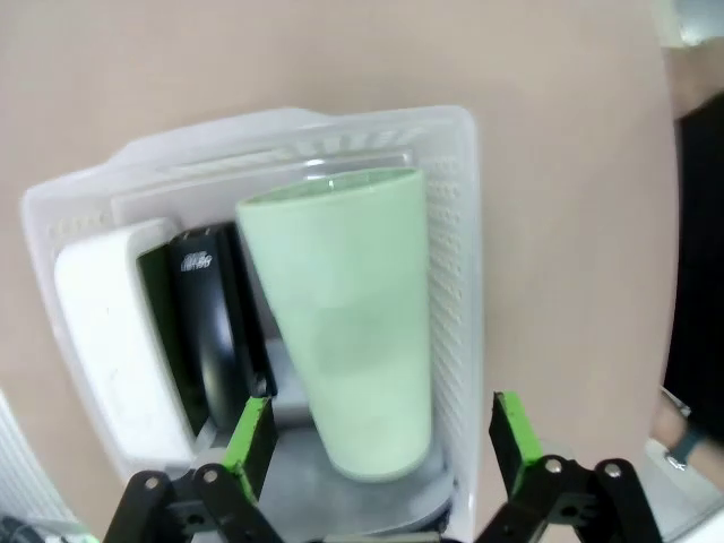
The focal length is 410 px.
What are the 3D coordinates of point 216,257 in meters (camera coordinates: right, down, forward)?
(-0.079, -0.013, 0.210)

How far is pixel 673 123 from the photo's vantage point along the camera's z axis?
24.1 centimetres

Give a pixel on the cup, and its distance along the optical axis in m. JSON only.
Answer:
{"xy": [345, 317], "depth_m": 0.165}

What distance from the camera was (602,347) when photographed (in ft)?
0.94

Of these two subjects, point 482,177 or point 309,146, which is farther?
point 482,177

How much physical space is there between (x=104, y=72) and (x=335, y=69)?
0.502 ft

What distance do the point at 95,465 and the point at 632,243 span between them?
19.22 inches

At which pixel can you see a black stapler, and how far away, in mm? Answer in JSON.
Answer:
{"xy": [204, 328], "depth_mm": 213}

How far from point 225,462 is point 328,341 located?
0.08 m

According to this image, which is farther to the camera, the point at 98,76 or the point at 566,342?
the point at 566,342

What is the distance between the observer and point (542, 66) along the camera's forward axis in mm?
223

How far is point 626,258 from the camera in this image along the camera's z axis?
0.27 m

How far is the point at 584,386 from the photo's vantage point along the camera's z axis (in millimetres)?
296

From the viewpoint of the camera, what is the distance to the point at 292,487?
0.22 meters

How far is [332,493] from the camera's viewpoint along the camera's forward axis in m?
0.22

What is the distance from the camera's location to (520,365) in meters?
0.28

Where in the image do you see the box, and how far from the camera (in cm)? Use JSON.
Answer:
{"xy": [109, 339], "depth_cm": 17.9}

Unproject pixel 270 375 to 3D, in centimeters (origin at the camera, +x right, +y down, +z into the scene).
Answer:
(-6.2, 6.3, 26.4)

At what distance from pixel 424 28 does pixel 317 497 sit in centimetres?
28.8

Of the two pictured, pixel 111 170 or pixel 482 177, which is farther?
pixel 482 177
